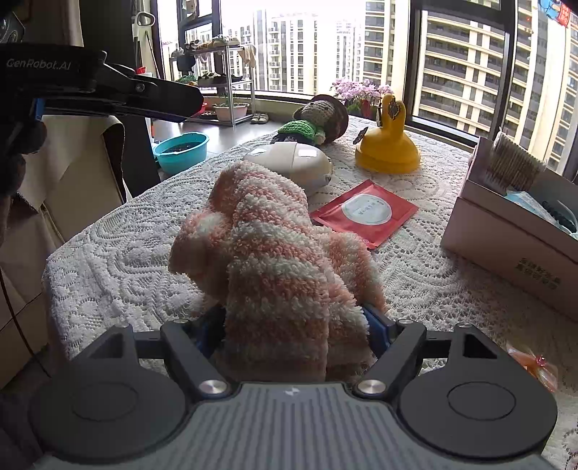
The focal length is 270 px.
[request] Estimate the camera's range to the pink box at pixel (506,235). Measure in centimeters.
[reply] Maybe 16.5 centimeters.
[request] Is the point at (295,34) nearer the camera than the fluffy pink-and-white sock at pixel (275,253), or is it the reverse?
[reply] Closer: the fluffy pink-and-white sock at pixel (275,253)
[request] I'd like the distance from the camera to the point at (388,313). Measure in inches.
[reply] Somewhere near 6.7 inches.
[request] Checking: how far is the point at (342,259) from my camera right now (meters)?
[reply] I'd say 0.160 meters.
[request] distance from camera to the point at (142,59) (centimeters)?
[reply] 268.7 centimeters, roughly.
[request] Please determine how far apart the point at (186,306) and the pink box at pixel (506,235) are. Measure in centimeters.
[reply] approx 25.2 centimeters
